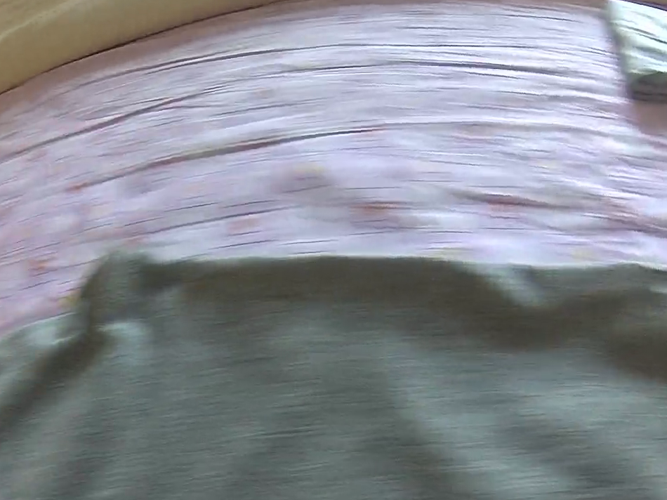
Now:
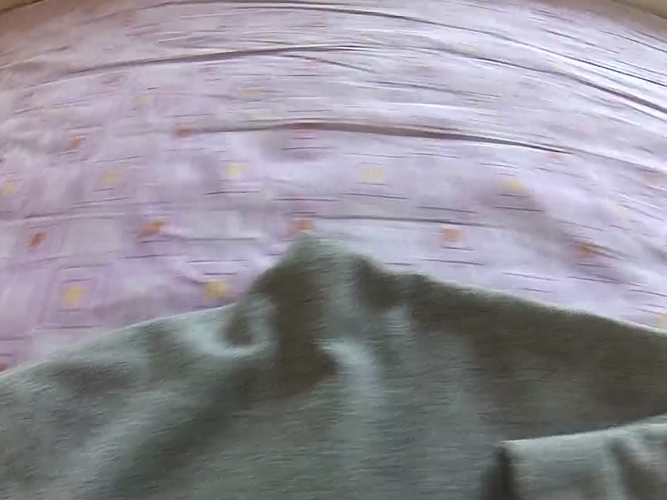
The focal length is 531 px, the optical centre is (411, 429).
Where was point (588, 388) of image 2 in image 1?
[324, 324]
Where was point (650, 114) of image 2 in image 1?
[497, 74]
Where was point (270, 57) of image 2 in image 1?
[148, 113]
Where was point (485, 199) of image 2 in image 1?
[282, 187]
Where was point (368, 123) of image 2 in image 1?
[204, 150]
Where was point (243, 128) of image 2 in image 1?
[117, 176]
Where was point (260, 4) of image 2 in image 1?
[156, 69]
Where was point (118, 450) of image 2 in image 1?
out of view
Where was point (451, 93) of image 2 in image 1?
[284, 106]
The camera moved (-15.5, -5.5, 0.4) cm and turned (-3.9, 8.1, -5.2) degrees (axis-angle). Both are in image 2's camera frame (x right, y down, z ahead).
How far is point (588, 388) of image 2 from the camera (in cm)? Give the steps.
Match in image 1: (324, 324)
Lens distortion: too large to triangulate
Estimated depth ≈ 23.9 cm
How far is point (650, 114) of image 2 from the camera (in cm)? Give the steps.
Match in image 1: (497, 74)
Lens distortion: too large to triangulate
Estimated depth ≈ 36.1 cm
